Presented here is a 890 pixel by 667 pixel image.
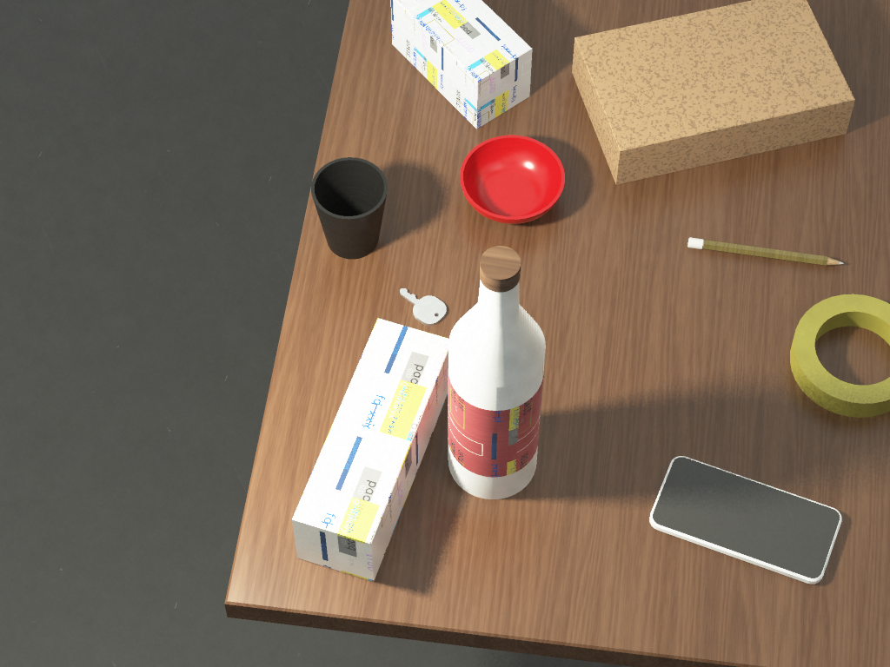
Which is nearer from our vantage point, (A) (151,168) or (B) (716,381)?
(B) (716,381)

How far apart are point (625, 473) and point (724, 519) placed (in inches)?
3.70

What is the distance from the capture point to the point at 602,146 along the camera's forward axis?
1.92m

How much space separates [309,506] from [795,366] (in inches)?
17.78

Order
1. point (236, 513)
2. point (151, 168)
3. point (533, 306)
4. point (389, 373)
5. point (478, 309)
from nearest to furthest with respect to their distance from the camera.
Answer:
point (478, 309) → point (389, 373) → point (533, 306) → point (236, 513) → point (151, 168)

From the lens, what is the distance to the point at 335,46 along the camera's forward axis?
286.5 cm

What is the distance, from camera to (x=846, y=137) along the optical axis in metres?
1.94

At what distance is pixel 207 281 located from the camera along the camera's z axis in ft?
8.70

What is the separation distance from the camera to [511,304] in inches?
59.92

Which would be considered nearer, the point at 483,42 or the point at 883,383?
the point at 883,383

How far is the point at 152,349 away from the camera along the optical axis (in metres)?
2.60

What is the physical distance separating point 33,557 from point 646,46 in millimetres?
1009

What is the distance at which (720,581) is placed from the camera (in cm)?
169.0

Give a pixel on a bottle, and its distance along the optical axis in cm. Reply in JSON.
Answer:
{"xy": [495, 385], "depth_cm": 157.2}

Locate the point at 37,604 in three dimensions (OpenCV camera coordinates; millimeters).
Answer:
(-480, 319, 2408)

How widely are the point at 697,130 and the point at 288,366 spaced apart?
43.5cm

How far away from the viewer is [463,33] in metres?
1.91

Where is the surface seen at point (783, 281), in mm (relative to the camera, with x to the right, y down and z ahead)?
(307, -47, 1849)
